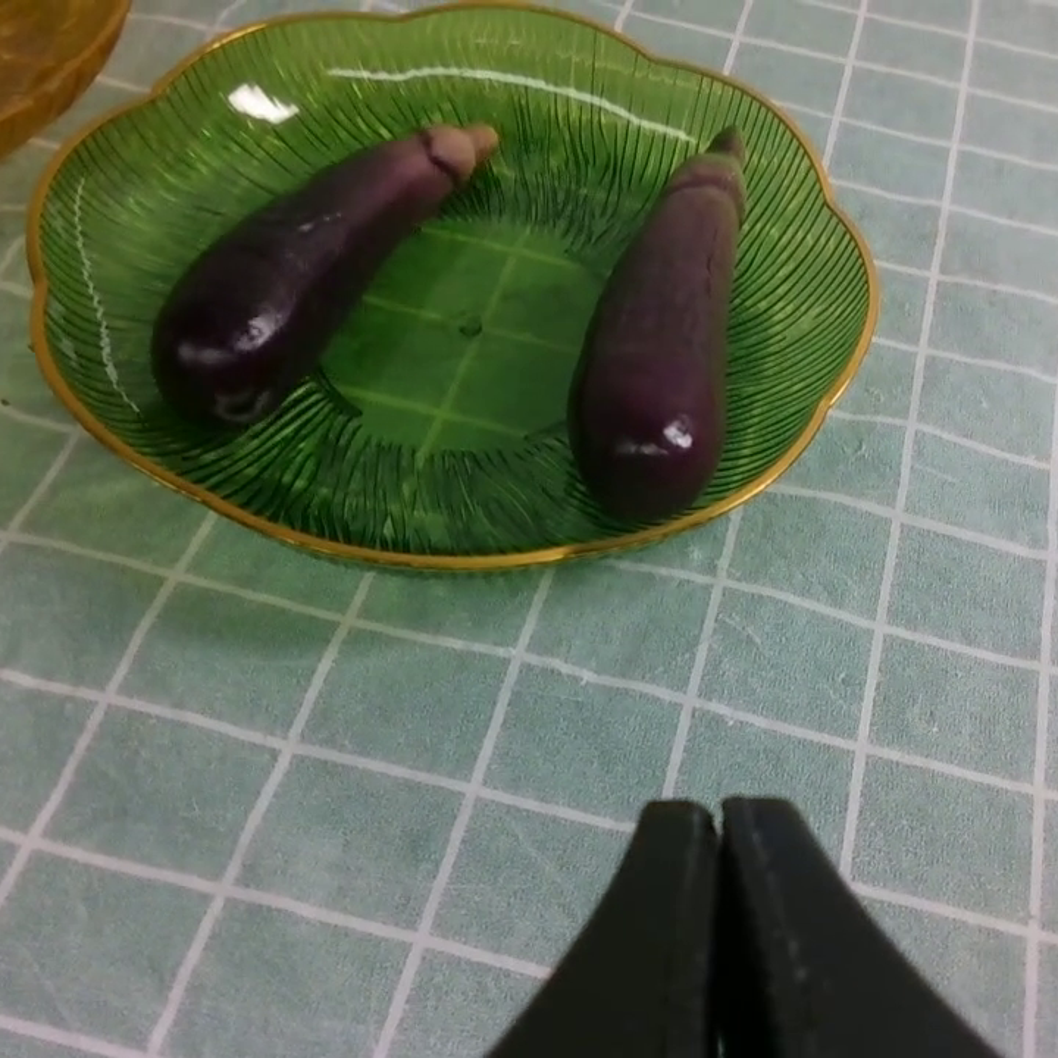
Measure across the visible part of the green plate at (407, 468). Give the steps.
Real span ~ 24.5 cm
Edge pixels: (33, 318), (868, 257)
Apparent span = sqrt((868 - 33)**2 + (318 - 257)**2) = 837 px
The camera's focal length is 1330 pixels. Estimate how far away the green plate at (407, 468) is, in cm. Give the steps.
Depth = focal length * real span / apparent span = 1330 * 24.5 / 837 = 38.9 cm
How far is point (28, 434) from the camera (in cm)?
38.5
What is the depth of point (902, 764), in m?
0.354
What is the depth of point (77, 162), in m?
0.405
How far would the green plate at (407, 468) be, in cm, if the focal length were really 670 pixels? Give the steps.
Depth = focal length * real span / apparent span = 670 * 24.5 / 837 = 19.6 cm
